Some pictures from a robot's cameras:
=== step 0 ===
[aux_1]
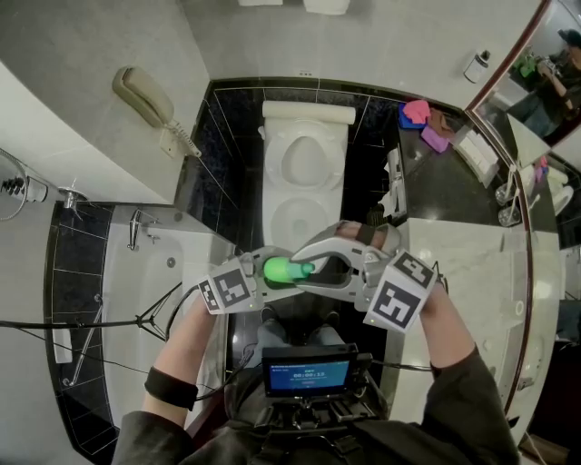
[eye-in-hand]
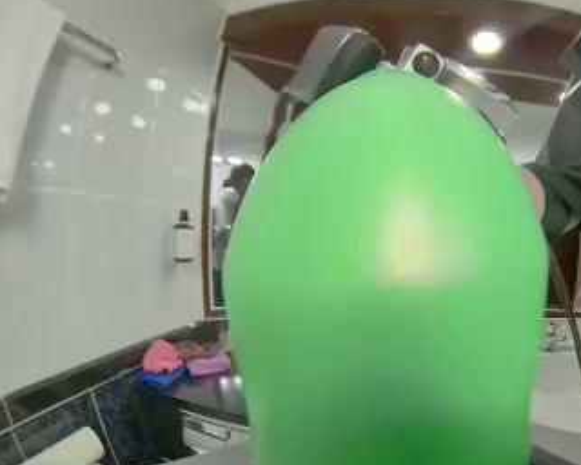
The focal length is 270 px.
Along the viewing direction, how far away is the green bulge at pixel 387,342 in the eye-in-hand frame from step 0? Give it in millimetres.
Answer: 49 millimeters
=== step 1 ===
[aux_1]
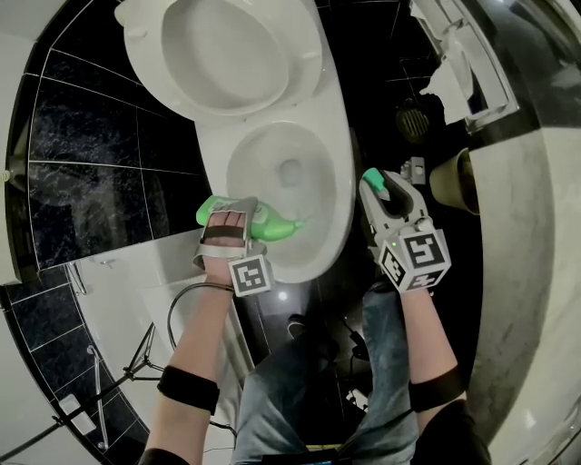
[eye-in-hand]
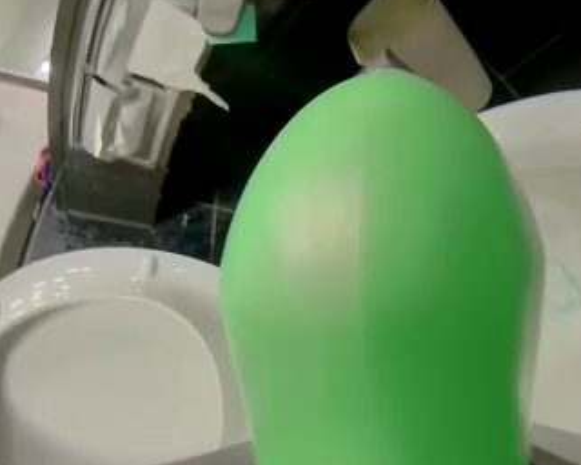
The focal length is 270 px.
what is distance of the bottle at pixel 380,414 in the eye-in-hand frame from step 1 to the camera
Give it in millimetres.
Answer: 41 millimeters
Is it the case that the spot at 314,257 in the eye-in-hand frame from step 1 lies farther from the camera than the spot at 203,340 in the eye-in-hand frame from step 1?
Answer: no
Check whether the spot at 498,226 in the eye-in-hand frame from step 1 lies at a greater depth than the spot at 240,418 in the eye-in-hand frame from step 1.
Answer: no
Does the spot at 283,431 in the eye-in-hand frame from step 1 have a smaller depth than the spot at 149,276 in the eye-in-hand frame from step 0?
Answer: yes
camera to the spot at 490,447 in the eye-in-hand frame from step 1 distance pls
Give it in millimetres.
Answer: 34 millimeters
